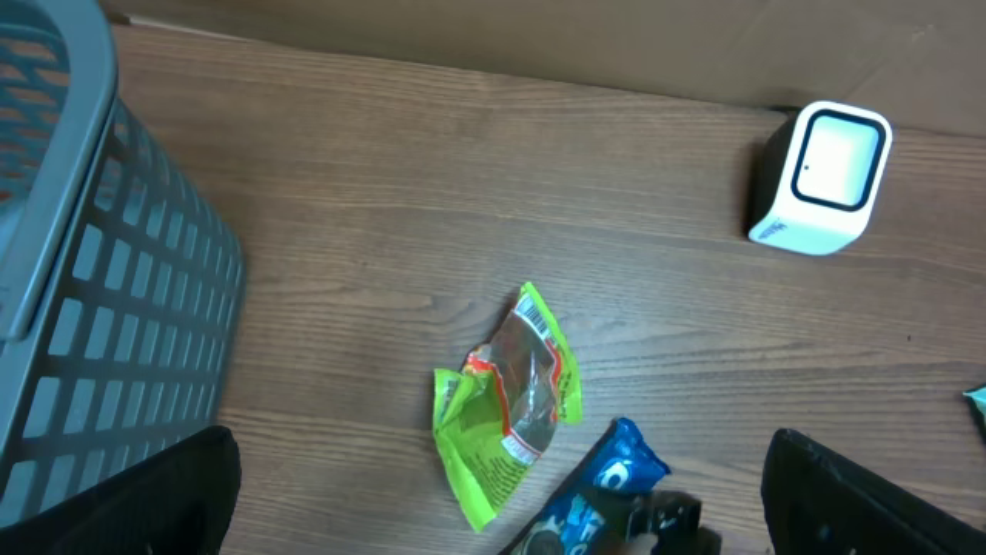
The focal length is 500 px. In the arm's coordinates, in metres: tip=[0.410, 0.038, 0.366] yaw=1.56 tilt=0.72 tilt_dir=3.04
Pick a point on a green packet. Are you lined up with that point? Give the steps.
Green packet: pixel (504, 400)
Going straight down, the gripper lands at: (463, 423)
Gap right in the picture ≈ 0.033 m
Gap up in the picture ≈ 0.018 m
Picture right, in the arm's axes = (cos(yaw), sin(yaw)) = (cos(1.56), sin(1.56)) = (0.011, 1.000)
Picture up, in the arm's axes = (-sin(yaw), cos(yaw)) = (-1.000, 0.011)
Move = gap right * picture right + gap up * picture up = 0.033 * (0.011, 1.000) + 0.018 * (-1.000, 0.011) = (-0.018, 0.033) m
New position = tip + move = (0.410, 0.038) + (-0.018, 0.033) = (0.392, 0.071) m
Length of the move = sqrt((-0.018)^2 + 0.033^2) = 0.038 m
Lined up (within 0.02 m)? 0.038 >= 0.02, so no
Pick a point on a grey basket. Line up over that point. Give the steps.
Grey basket: pixel (120, 259)
Going straight down, the gripper lands at: (463, 423)
Gap right in the picture ≈ -0.194 m
Gap up in the picture ≈ 0.088 m
Picture right, in the arm's axes = (cos(yaw), sin(yaw)) = (cos(1.56), sin(1.56)) = (0.011, 1.000)
Picture up, in the arm's axes = (-sin(yaw), cos(yaw)) = (-1.000, 0.011)
Move = gap right * picture right + gap up * picture up = -0.194 * (0.011, 1.000) + 0.088 * (-1.000, 0.011) = (-0.090, -0.193) m
New position = tip + move = (0.410, 0.038) + (-0.090, -0.193) = (0.320, -0.155) m
Length of the move = sqrt((-0.090)^2 + (-0.193)^2) = 0.213 m
Lined up before moving (within 0.02 m)? 0.213 >= 0.02, so no
